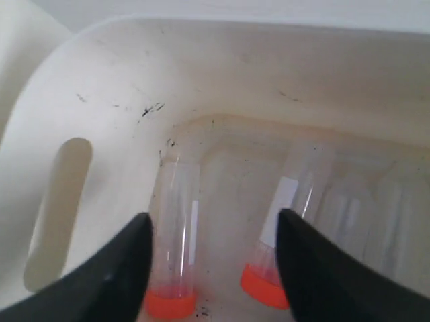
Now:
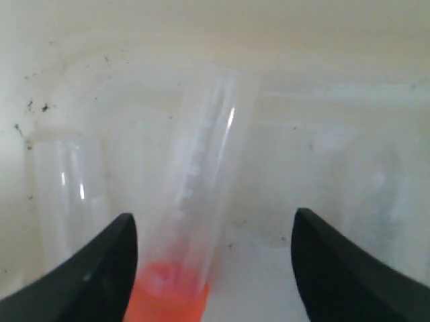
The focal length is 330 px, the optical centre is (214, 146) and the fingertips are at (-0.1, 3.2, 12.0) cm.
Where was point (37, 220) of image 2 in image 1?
[155, 210]
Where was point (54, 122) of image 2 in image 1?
[175, 153]
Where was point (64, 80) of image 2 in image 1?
[187, 130]
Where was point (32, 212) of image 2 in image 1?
[153, 205]
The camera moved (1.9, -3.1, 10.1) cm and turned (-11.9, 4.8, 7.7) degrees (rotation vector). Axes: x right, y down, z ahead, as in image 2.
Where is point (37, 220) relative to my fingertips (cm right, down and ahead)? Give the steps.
Match in image 1: (155, 210)
Lens distortion: small
Corrected for the turn = (155, 210) rotated by (11.9, -4.8, -7.7) degrees = (132, 150)
Shift in x = 132 - 37 = 95 px
Pixels from centre = 132 - 214 = -82 px
Depth = (focal length * move right - pixels from centre * move ahead) / shift = (330 * 1.9 - (-82) * 10.1) / 95 = (627 - (-828.2)) / 95 = 1455.2 / 95 = 15.3 cm
Right of the camera ≈ -8.0 cm
Down from the camera ≈ 3.4 cm
Offset = (right, down, depth) - fingertips = (-8.0, 3.4, 15.3) - (-0.1, 3.2, 12.0) = (-7.9, 0.2, 3.3) cm
Between the fingers? no
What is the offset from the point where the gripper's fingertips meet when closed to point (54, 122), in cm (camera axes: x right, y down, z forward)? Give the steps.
Match in image 1: (175, 153)
Lens distortion: small
Corrected for the turn = (175, 153) rotated by (11.9, -4.8, -7.7) degrees = (142, 91)
Shift in x = 142 - 54 = 88 px
Pixels from centre = 142 - 214 = -72 px
Depth = (focal length * move right - pixels from centre * move ahead) / shift = (330 * 1.9 - (-72) * 10.1) / 88 = (627 - (-727.2)) / 88 = 1354.2 / 88 = 15.4 cm
Right of the camera = (x - centre x) * depth / focal length = (54 - 214) * 15.4 / 330 = -7.5 cm
Down from the camera = (y - centre y) * depth / focal length = (122 - 146) * 15.4 / 330 = -1.1 cm
Offset = (right, down, depth) - fingertips = (-7.5, -1.1, 15.4) - (-0.1, 3.2, 12.0) = (-7.4, -4.3, 3.4) cm
Between the fingers? no
